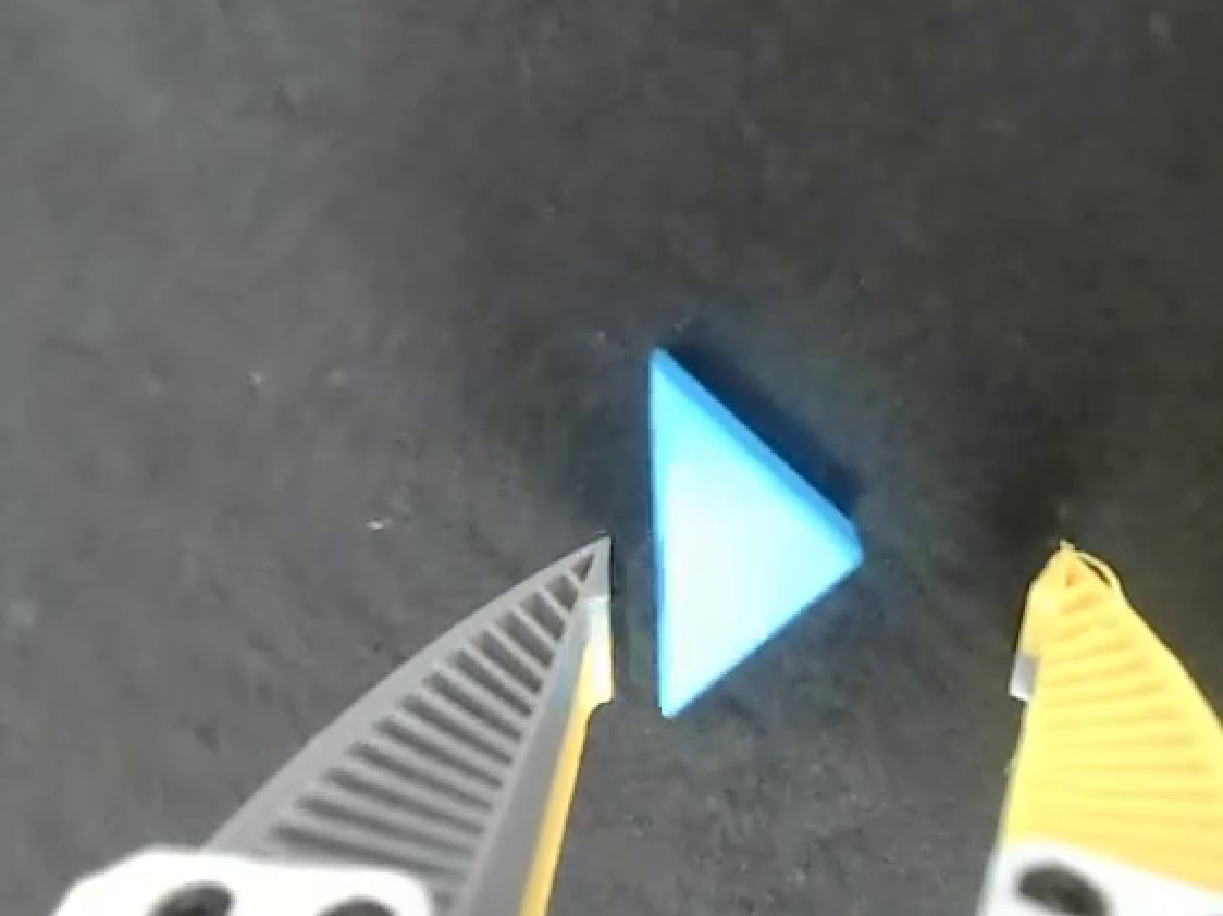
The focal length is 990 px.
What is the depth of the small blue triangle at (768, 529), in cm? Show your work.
Real span: about 2.3 cm
Endpoints: (654, 534), (854, 527)
Apparent span = sqrt((854 - 654)^2 + (534 - 527)^2) = 200 px
Depth = focal length * real span / apparent span = 990 * 2.3 / 200 = 11.4 cm
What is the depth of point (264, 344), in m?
0.109
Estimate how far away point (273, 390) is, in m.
0.111
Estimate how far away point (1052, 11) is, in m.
0.093
